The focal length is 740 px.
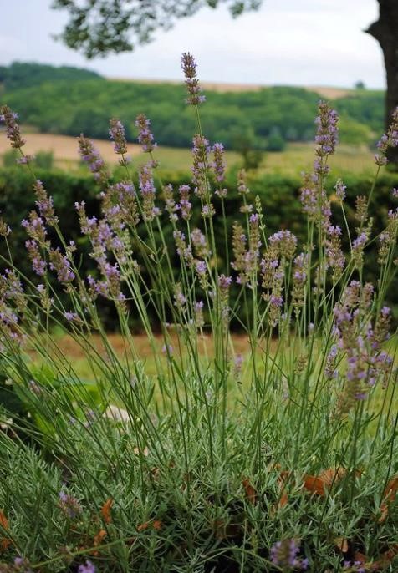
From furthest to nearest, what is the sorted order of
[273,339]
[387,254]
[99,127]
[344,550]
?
[99,127] → [273,339] → [387,254] → [344,550]

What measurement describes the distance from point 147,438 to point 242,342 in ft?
18.0

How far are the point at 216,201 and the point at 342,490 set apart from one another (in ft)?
19.3

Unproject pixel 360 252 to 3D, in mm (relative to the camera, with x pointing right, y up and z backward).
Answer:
(574, 120, -2609)

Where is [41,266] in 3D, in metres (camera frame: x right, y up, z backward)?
(-0.55, 0.07, -2.57)

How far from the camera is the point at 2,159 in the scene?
159ft

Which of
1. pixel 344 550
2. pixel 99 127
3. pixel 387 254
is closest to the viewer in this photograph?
pixel 344 550

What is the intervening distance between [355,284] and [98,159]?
35.2 inches

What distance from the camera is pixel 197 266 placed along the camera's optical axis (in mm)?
2629

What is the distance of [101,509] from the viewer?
2318 millimetres

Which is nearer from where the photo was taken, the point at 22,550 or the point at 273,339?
the point at 22,550

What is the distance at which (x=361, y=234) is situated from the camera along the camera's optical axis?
8.58 feet

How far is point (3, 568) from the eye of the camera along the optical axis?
1.83 metres

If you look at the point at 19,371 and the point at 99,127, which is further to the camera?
the point at 99,127

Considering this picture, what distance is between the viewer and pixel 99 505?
2408 millimetres

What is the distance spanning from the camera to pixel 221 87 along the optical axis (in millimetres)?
66625

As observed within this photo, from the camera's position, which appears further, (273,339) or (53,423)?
(273,339)

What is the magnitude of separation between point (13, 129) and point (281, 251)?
1.04 meters

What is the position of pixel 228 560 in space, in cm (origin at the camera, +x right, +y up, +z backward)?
(10, -88, -237)

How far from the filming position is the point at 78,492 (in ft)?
8.28

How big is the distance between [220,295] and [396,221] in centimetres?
66

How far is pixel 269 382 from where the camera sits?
8.42 feet

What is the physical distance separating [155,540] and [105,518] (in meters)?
0.16
